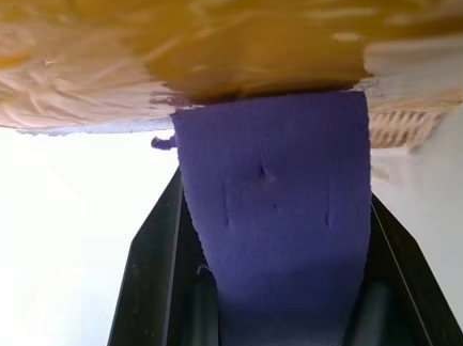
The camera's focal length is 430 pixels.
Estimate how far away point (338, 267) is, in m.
0.062
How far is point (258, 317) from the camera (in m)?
0.063
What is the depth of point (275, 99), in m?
0.058
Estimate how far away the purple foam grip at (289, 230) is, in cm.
6.3
